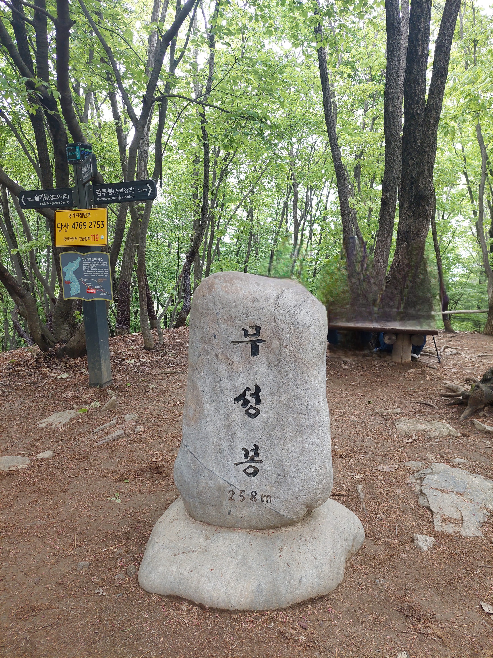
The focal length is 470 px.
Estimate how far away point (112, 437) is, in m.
3.489
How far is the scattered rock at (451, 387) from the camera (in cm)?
454.1
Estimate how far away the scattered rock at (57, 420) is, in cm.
395.9
